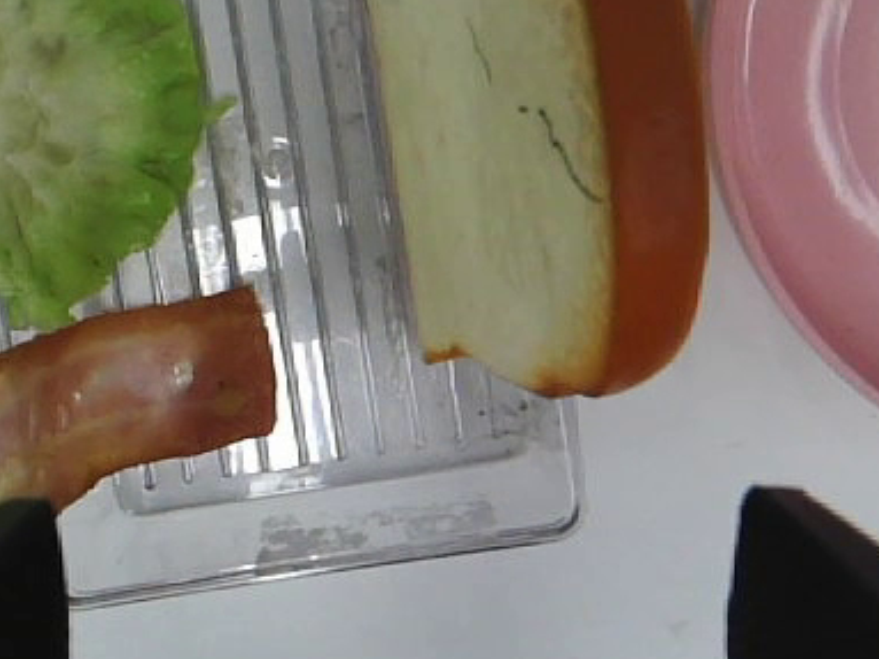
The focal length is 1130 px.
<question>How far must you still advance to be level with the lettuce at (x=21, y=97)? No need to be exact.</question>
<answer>18 cm</answer>
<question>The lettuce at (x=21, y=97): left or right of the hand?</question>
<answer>left</answer>
